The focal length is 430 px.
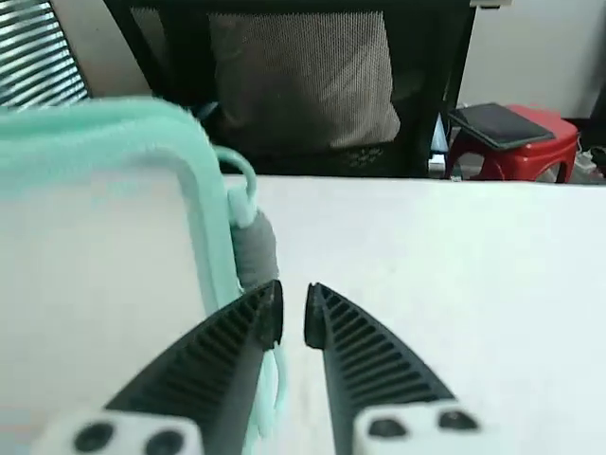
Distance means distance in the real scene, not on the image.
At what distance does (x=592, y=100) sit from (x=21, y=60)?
1887 mm

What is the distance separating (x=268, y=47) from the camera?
1.871 feet

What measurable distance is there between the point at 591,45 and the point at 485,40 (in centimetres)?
40.6

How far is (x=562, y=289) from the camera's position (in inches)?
14.58

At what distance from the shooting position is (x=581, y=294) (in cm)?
36.5

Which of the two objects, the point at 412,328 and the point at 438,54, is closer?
the point at 412,328

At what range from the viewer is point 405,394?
0.089m

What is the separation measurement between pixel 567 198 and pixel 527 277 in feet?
0.525

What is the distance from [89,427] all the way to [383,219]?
0.409 metres

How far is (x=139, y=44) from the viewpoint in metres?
0.616

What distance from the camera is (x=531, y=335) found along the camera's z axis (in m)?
0.332

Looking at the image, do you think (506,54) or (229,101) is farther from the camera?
(506,54)

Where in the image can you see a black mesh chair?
(436, 66)

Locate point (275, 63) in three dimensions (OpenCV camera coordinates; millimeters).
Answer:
(-51, -224, 581)

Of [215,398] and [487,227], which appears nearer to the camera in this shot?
[215,398]

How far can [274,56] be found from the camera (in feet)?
1.892

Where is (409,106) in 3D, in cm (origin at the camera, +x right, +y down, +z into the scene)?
(14.8, -18.5, 65.4)

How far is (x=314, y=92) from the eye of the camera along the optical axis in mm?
602

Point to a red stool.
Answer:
(521, 163)
